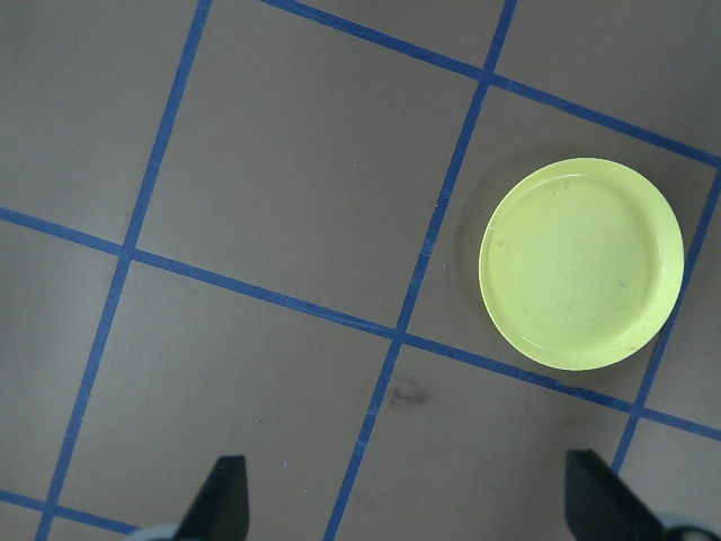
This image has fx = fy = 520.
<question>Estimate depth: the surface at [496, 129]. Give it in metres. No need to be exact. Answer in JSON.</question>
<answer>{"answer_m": 0.45}</answer>
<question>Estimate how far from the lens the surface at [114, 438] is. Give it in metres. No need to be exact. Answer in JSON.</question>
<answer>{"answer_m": 0.45}</answer>
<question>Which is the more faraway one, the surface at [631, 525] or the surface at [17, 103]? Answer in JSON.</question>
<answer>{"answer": "surface at [17, 103]"}</answer>
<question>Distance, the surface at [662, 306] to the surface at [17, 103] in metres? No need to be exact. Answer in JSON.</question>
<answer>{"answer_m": 0.57}</answer>
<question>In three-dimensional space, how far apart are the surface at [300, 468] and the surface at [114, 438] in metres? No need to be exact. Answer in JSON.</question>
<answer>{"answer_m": 0.16}</answer>
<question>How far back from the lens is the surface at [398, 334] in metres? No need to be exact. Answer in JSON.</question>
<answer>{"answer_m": 0.46}</answer>
